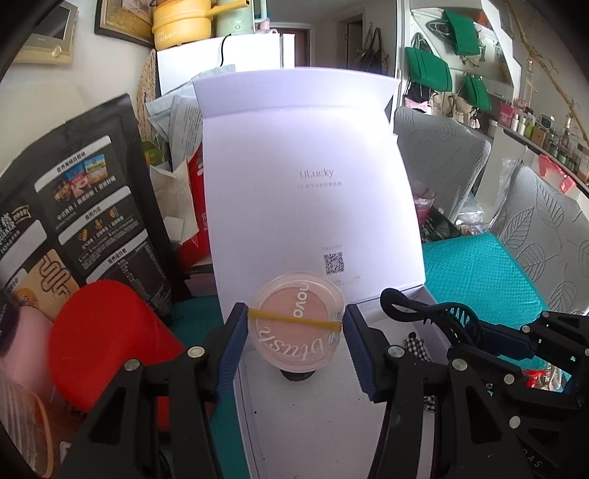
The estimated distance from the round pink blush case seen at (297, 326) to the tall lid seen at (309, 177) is 152 mm.
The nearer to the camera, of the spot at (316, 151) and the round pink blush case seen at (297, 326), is the round pink blush case seen at (297, 326).
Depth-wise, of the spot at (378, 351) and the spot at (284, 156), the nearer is the spot at (378, 351).
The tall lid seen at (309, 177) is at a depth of 214 mm.
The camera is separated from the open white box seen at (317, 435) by 164 mm.
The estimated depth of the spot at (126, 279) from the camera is 181 mm.
